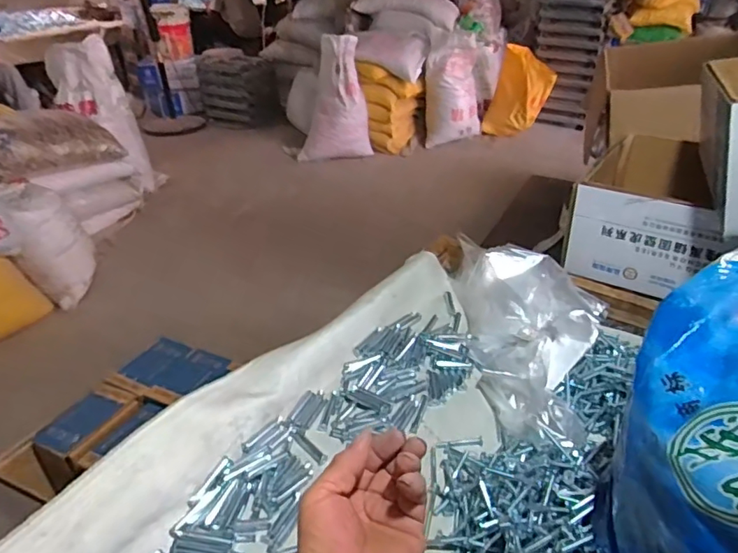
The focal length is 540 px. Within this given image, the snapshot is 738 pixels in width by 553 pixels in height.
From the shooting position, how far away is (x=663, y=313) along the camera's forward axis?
389 mm

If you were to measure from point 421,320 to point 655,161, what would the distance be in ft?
2.003

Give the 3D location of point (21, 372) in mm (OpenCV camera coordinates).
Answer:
(-1204, 335, 1960)

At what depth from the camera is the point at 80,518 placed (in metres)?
0.496

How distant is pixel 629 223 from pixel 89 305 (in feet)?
6.327

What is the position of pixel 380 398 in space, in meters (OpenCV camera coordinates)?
(0.016, 0.155, 0.684)

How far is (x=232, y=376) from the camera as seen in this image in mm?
660

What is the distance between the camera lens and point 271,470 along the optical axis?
0.603 metres

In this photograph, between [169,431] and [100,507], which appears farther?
[169,431]

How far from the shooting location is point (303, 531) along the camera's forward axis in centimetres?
39.4

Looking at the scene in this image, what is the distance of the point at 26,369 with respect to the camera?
1969 mm

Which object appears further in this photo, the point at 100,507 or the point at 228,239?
the point at 228,239

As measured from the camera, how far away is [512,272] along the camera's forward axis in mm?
838

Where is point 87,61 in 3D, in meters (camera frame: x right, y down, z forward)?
(-1.259, -0.970, 2.514)

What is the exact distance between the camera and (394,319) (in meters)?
0.817

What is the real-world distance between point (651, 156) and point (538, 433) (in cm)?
71.3

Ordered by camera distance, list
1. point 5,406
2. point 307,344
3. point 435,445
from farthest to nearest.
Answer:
point 5,406, point 307,344, point 435,445

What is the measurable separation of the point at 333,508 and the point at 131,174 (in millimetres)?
2551

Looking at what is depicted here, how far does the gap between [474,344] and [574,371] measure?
0.471ft

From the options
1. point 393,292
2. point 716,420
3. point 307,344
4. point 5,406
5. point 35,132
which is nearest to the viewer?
point 716,420

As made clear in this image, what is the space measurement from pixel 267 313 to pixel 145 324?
0.462 meters

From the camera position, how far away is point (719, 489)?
10.51 inches
